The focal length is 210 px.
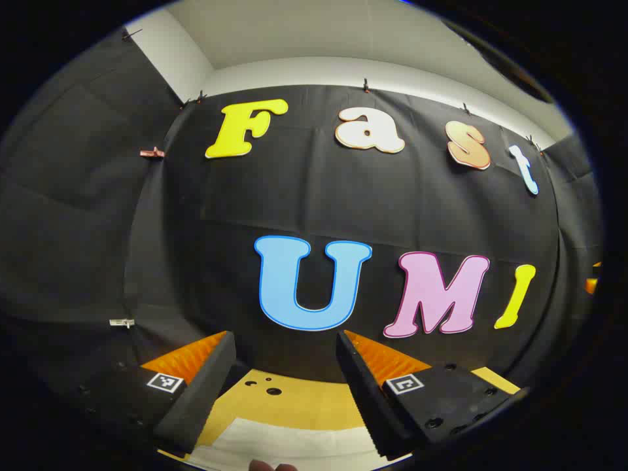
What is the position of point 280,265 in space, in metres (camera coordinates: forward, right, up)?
(0.609, -0.097, -0.101)

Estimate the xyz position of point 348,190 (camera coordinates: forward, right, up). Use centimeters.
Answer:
(62.1, 10.7, 15.7)

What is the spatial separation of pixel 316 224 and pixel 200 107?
0.825m

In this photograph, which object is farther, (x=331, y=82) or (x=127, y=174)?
(x=331, y=82)

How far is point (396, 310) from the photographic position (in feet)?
1.983

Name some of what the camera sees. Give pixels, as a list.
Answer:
- yellow-brown tabletop (289,402)

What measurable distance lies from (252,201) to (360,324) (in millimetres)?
569

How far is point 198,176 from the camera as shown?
2.185ft

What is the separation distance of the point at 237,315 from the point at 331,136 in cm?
77.3

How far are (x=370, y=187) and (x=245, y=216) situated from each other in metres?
0.407

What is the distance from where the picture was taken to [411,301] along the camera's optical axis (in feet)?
1.949

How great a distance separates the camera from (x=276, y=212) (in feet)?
2.060

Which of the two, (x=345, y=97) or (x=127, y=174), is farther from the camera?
(x=345, y=97)

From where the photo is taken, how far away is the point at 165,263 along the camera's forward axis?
615 millimetres

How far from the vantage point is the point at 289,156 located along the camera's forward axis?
644 mm

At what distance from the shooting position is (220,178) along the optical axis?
0.657 metres

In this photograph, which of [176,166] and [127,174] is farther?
[176,166]

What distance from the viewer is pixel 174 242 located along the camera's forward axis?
64.6 centimetres
